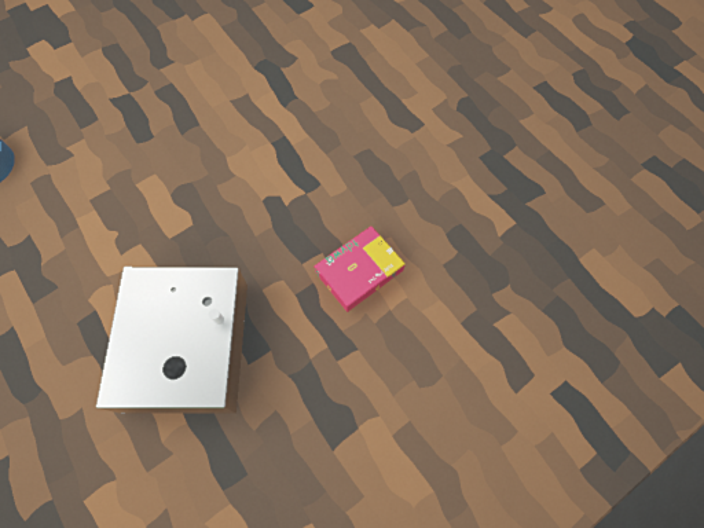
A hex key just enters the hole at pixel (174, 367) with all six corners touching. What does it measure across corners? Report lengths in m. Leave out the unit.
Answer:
0.017
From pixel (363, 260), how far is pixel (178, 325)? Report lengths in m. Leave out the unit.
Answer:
0.147
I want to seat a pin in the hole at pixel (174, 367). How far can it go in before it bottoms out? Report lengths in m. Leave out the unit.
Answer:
0.033
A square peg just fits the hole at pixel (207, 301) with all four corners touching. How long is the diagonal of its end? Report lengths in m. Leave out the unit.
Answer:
0.008
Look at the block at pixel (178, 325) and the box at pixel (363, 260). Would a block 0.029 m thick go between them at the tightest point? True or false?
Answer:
true
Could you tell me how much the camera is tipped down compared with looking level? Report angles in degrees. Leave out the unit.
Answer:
67
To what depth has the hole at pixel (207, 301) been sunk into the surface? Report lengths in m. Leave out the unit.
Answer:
0.006
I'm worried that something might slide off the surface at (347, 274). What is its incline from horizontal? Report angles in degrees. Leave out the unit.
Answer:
0
